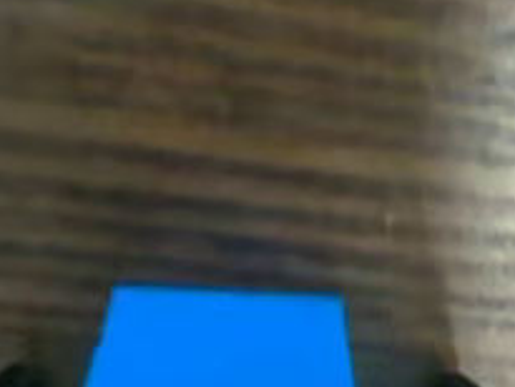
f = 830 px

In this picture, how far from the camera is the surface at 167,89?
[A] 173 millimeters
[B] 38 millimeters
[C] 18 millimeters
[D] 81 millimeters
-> [D] 81 millimeters
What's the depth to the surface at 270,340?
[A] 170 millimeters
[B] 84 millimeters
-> [B] 84 millimeters
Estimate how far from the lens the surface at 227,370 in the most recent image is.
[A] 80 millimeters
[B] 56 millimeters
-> [A] 80 millimeters
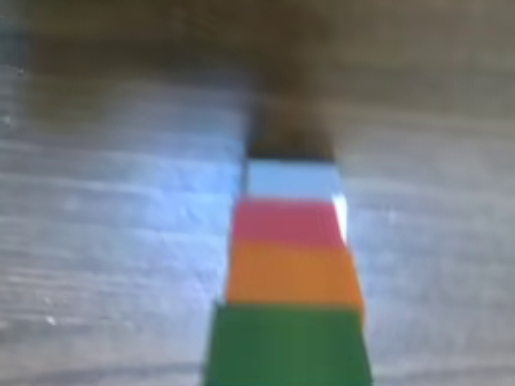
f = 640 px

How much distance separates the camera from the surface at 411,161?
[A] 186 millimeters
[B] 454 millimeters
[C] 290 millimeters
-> [A] 186 millimeters
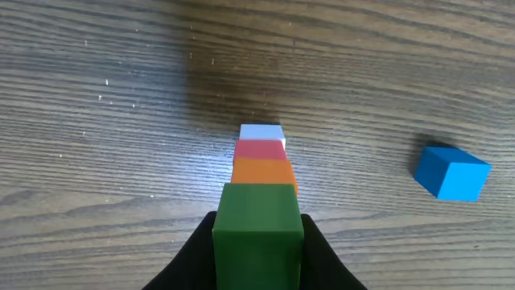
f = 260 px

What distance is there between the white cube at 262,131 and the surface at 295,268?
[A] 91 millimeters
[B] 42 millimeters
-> [A] 91 millimeters
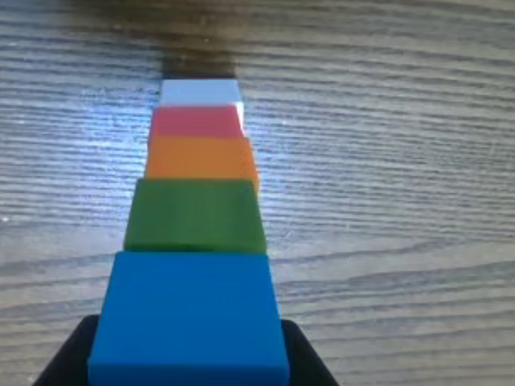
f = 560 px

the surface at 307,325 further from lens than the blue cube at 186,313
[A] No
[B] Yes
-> [B] Yes
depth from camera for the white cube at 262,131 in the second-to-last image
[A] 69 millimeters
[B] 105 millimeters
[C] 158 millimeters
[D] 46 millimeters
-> [C] 158 millimeters
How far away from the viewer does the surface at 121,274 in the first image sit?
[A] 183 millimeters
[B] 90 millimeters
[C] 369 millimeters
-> [B] 90 millimeters
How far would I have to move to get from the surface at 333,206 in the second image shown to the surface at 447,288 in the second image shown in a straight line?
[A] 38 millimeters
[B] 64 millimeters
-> [B] 64 millimeters
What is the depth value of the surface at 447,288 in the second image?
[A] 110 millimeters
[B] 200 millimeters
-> [B] 200 millimeters
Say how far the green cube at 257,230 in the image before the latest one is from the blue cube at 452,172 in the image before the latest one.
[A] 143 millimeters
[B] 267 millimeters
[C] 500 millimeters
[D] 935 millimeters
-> [A] 143 millimeters
